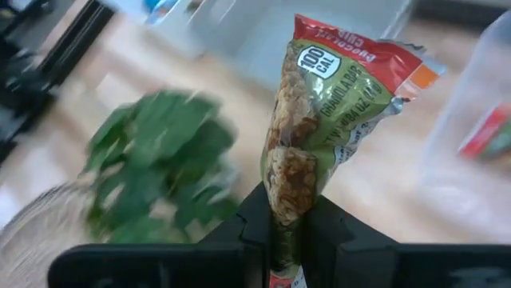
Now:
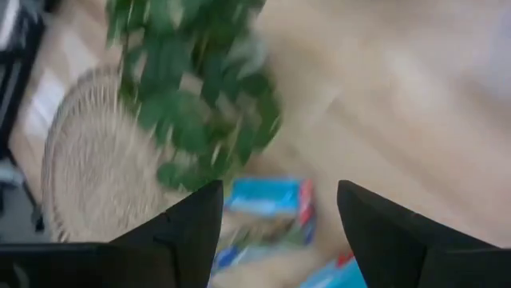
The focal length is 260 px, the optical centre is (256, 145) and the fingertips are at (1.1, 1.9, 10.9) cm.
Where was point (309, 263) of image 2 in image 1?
out of view
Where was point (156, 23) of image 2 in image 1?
[136, 157]
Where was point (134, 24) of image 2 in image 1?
[114, 158]
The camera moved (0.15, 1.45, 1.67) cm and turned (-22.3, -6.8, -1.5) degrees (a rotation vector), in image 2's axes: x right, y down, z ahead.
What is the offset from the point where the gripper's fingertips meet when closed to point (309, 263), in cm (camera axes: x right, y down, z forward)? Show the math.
In image 1: out of view, so can't triangulate
Depth by eye ≈ 25.4 cm
Right of the camera ≈ 5.3 cm
Down from the camera ≈ 11.7 cm
Offset = (right, down, depth) - fingertips = (5.3, 11.7, 25.4) - (1.1, 1.9, 10.9) = (4.2, 9.8, 14.5) cm
If I closed now, would that point be between the fingertips? no
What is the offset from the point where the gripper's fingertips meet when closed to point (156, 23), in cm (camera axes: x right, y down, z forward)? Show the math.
In image 1: (136, 157)
Lens distortion: small
Without the rotation = (136, 157) rotated by (22.3, 6.8, 1.5) degrees = (167, 51)
Shift in y = 51 - 23 = 28 px
Pixels from centre = 51 - 145 = -94 px
Depth = (focal length × move down - pixels from centre × move ahead) / shift = (260 × 1.45 - (-94) × 1.67) / 28 = (377 - (-156.98)) / 28 = 533.98 / 28 = 19.1 cm
Right of the camera = (x - centre x) × depth / focal length = (156 - 256) × 19.1 / 260 = -7.3 cm
Down from the camera = (y - centre y) × depth / focal length = (23 - 145) × 19.1 / 260 = -9.0 cm
Offset = (right, down, depth) - fingertips = (-7.3, -9.0, 19.1) - (1.1, 1.9, 10.9) = (-8.4, -10.9, 8.2) cm
If I closed now, would that point be between the fingertips? no
